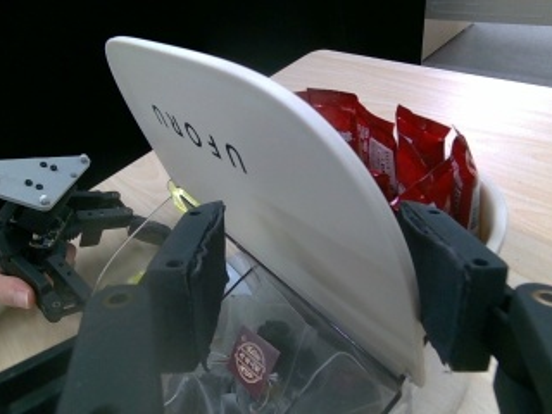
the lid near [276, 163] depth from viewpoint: 8.0 centimetres
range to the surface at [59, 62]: 70.6 centimetres
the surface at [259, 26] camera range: 91.3 centimetres
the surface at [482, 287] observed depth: 6.6 centimetres
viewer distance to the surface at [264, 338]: 15.1 centimetres
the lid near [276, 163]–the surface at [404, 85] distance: 44.5 centimetres
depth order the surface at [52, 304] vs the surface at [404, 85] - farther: the surface at [404, 85]
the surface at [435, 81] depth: 45.6 centimetres
